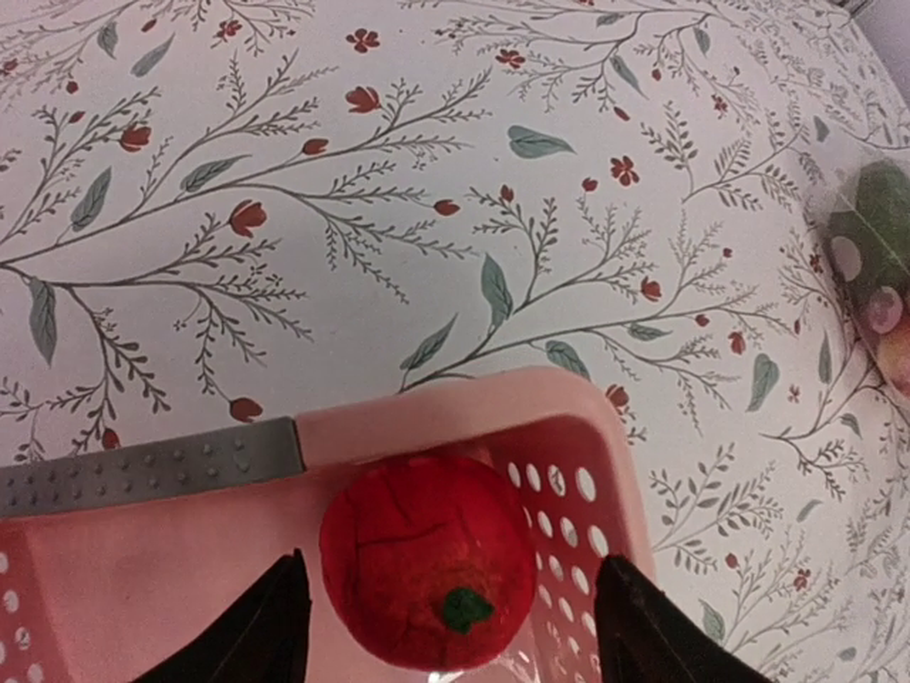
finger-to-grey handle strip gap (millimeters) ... 66
